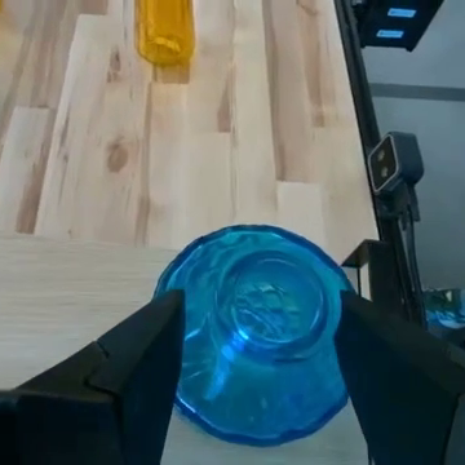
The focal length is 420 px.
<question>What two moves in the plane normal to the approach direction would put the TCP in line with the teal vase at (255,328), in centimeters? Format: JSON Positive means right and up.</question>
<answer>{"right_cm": -0.3, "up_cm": -0.4}</answer>
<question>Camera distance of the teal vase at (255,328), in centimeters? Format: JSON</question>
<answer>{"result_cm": 10.8}</answer>
